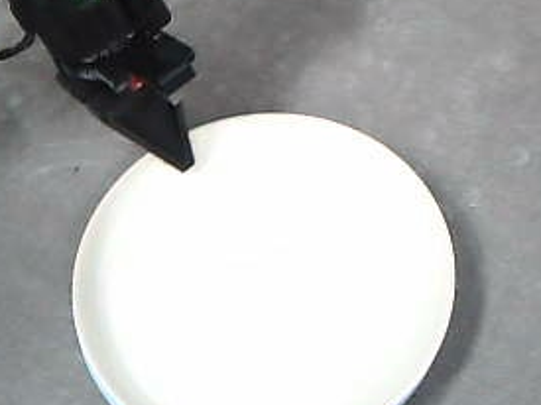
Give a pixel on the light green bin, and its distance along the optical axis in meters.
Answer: I'd need a view that shows the light green bin, and this one doesn't.
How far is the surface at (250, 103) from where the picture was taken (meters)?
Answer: 0.586 m
